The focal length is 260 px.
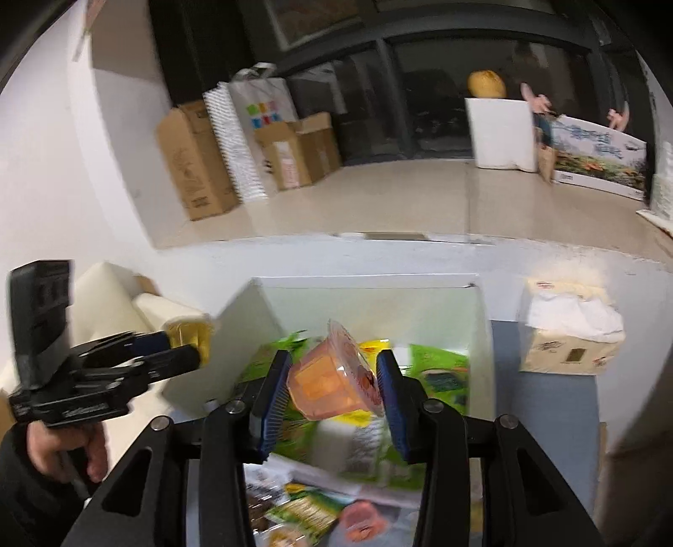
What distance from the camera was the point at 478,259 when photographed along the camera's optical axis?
0.948ft

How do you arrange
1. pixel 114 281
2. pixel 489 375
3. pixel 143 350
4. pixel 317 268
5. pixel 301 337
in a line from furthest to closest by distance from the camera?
pixel 114 281, pixel 317 268, pixel 301 337, pixel 143 350, pixel 489 375

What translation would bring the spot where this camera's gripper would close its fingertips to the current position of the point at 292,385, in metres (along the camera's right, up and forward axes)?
(-0.019, -0.007, -0.017)

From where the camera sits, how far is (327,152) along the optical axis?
0.753 metres

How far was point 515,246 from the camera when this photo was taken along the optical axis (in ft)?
0.830

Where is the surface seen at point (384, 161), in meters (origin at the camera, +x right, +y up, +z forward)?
(0.173, 0.425, 0.766)

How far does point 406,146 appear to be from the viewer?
0.710 metres

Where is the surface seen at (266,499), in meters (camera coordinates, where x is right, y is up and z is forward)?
(-0.065, -0.210, 0.192)

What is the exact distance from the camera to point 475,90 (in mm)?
415

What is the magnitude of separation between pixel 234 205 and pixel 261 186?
0.406 feet

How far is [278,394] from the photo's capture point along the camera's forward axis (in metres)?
0.092

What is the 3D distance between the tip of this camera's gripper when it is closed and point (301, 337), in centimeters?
26.4

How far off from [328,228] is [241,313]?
18.6 centimetres

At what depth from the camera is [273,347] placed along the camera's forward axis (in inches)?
14.46

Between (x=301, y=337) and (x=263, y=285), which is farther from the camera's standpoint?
(x=301, y=337)

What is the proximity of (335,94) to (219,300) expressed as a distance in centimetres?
77.5

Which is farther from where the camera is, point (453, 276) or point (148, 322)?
point (148, 322)

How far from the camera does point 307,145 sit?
0.663 metres

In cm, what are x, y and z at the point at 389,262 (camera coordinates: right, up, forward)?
(8.2, 4.0, 35.9)

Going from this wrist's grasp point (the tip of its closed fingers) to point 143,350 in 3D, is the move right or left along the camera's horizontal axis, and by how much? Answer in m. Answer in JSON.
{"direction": "left", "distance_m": 0.164}

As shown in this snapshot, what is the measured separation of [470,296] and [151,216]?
36.99 inches

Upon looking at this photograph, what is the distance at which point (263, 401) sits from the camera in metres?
0.082

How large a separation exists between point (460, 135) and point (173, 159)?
93.8 cm

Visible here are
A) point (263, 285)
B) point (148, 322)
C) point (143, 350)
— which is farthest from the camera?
point (148, 322)

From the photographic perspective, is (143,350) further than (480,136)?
No

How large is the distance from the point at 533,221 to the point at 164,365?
43.7 centimetres

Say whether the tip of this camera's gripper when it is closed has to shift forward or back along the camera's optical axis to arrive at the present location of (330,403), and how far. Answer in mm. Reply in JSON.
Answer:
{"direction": "back", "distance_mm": 30}
